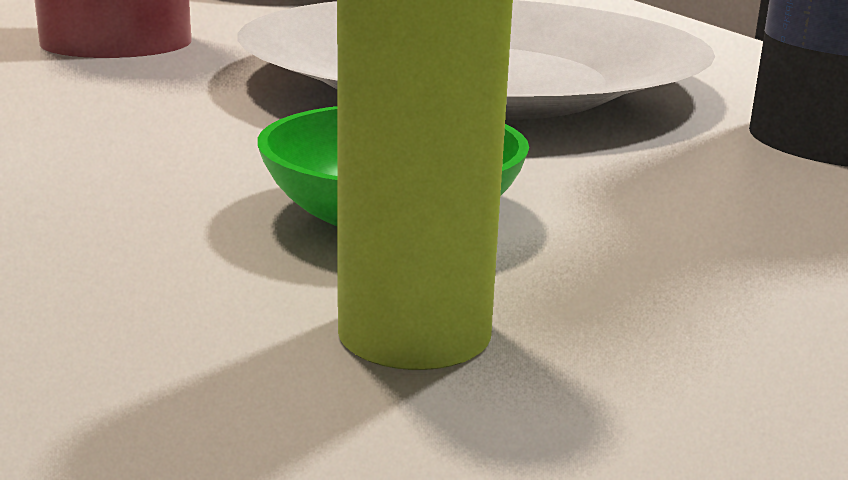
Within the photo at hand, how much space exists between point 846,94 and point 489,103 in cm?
20.9

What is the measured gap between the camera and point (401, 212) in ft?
0.694

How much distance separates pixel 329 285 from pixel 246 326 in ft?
0.098

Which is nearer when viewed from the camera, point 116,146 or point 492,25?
point 492,25

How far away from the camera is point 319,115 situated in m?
0.330

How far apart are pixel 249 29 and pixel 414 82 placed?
11.13 inches

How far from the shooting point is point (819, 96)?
0.370 metres

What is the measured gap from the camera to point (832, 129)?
0.371m

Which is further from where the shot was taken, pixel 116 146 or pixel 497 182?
pixel 116 146

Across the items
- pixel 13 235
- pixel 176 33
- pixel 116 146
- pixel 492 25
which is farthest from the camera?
pixel 176 33

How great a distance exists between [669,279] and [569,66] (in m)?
0.235

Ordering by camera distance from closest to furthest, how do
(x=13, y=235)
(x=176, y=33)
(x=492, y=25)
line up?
1. (x=492, y=25)
2. (x=13, y=235)
3. (x=176, y=33)

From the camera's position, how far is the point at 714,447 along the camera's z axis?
202 mm

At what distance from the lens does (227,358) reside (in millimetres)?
229

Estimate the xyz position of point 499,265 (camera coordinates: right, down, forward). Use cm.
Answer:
(2.1, 0.7, 28.1)

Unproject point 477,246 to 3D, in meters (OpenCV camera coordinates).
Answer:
(0.012, 0.001, 0.220)

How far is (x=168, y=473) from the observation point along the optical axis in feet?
0.619

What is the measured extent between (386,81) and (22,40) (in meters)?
0.387

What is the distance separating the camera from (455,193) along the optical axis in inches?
8.32

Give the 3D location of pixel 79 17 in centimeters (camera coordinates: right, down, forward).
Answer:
(-16.5, -10.7, 48.7)

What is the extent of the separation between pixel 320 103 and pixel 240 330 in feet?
0.673

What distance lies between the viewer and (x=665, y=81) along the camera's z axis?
1.297ft
